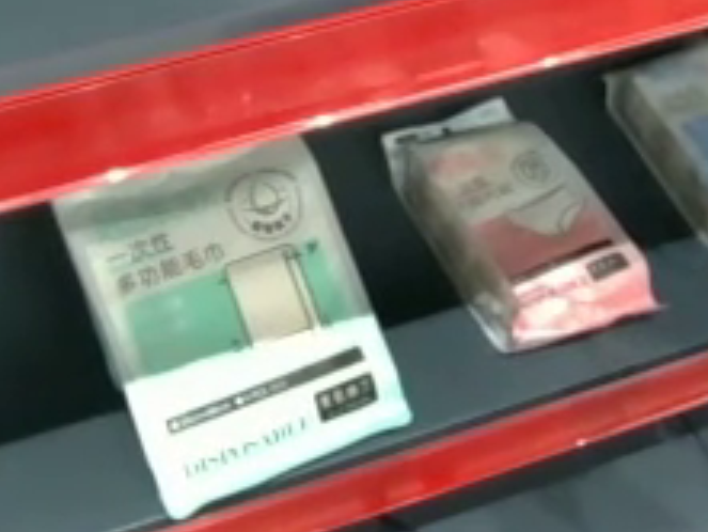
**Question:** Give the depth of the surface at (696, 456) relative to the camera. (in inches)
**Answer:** 47.0 in

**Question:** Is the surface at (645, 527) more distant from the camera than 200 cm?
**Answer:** no

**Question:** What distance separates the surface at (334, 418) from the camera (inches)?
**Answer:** 28.4 in

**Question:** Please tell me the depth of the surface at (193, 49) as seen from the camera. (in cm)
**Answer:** 37.4 cm

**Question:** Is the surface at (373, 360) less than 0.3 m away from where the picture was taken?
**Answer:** no

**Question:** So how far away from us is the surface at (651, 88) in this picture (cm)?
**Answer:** 91.1 cm

